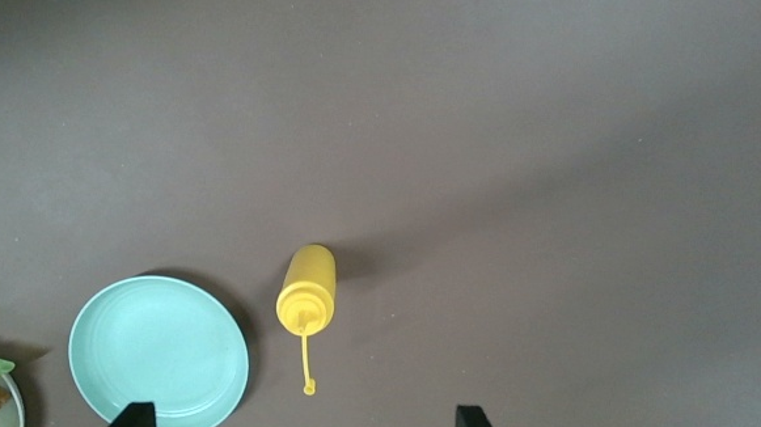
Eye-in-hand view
(1) lateral offset of the yellow bottle @ 308,292 from the gripper fingers in cm?
Solution: Left: 1.6 cm
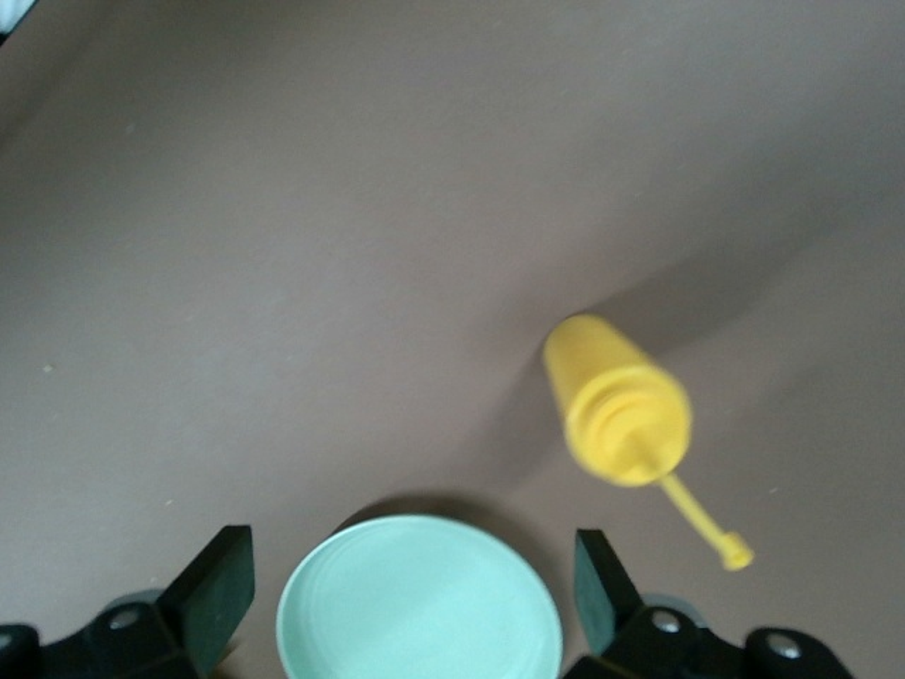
(2) lateral offset of the yellow bottle @ 624,409 from the gripper fingers in cm?
Solution: Right: 7.4 cm
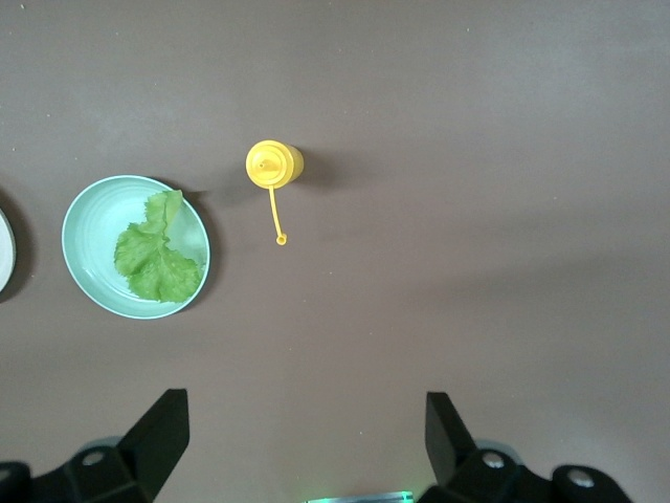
(3) lateral offset of the yellow squeeze bottle @ 275,162 from the gripper fingers in cm?
Solution: Left: 4.7 cm
